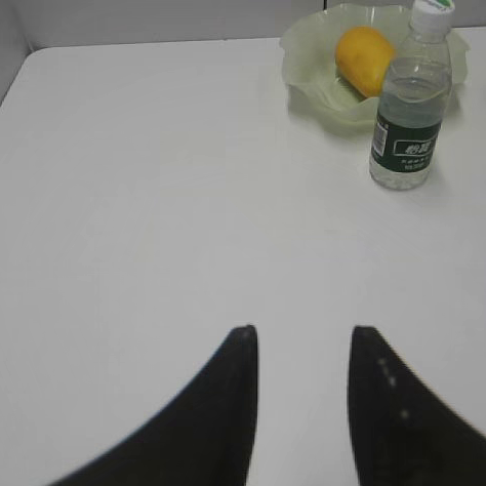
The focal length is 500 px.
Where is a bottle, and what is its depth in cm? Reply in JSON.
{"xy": [417, 82], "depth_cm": 41.1}
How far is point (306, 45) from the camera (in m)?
0.60
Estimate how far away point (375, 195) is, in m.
0.49
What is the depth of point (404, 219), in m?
0.47
